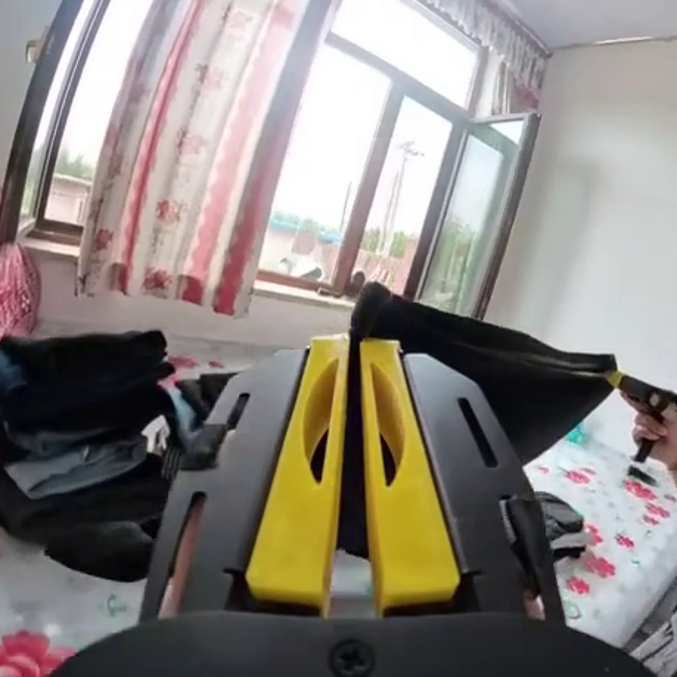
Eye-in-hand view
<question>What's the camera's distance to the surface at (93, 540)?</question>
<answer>Around 71.5 centimetres</answer>
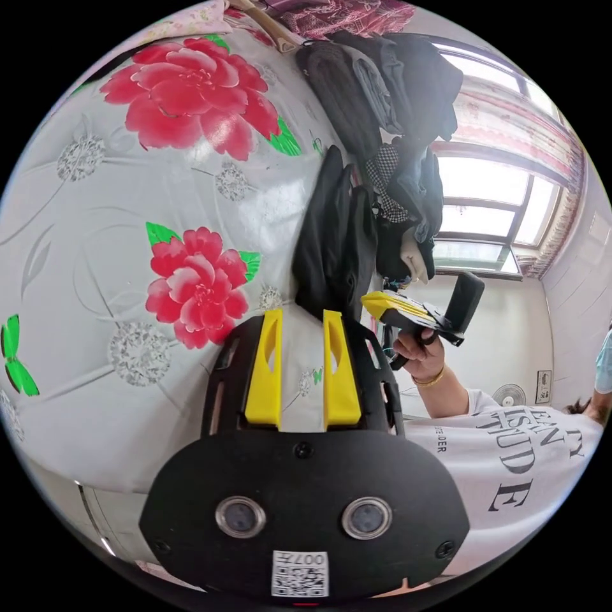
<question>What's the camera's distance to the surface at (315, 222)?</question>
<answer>Around 23.3 centimetres</answer>
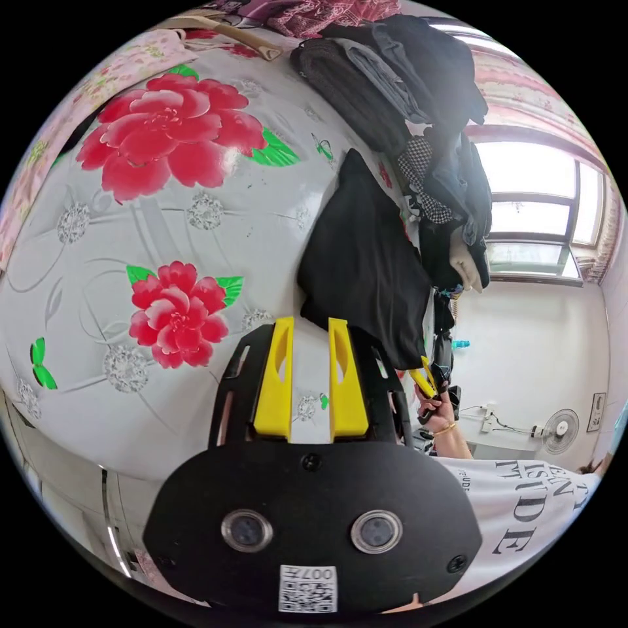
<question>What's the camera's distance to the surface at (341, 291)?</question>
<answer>Around 24.7 centimetres</answer>
